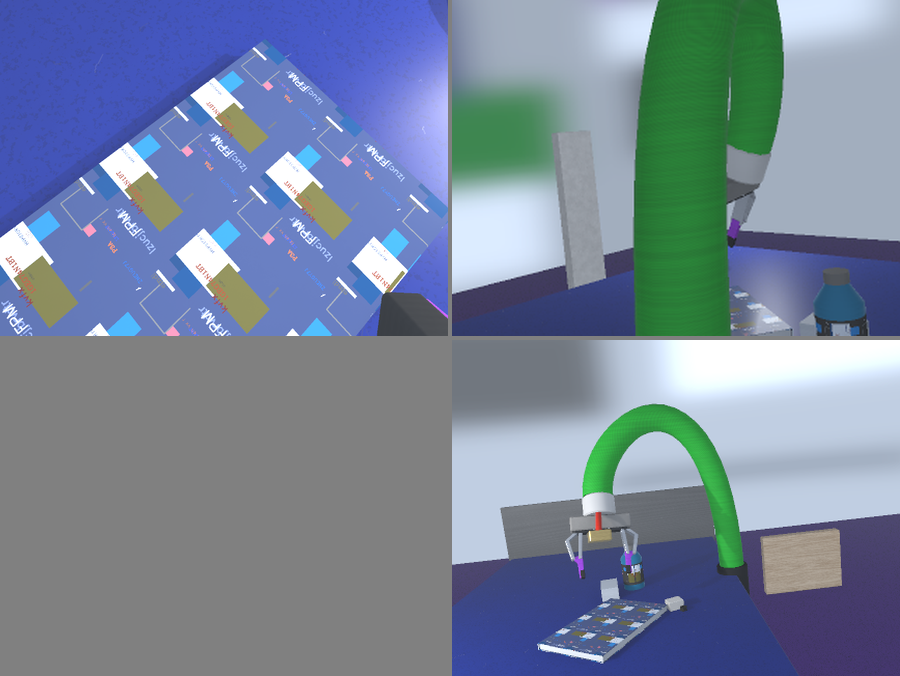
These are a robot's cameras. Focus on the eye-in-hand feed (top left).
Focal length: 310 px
Query: Of the two, point (199, 305) and point (410, 70), which one is farther back?
Result: Point (410, 70).
Query: Estimate how far from the lens the book seen at (224, 222) is.
Result: Around 17.7 centimeters.
Query: How far back from the lens is point (399, 264)?
Result: Around 17.7 centimeters.
Query: What distance is point (74, 15) from the camera at?
Result: Around 22.8 centimeters.
